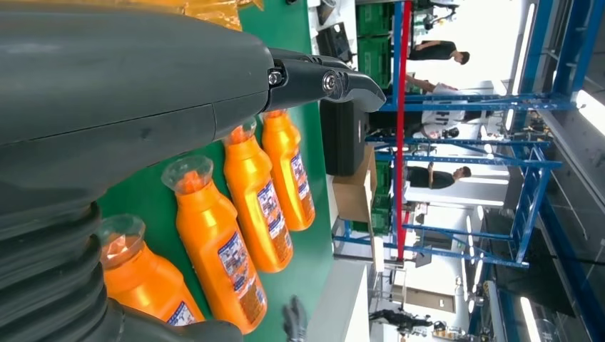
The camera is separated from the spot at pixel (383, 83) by 105.8 in.
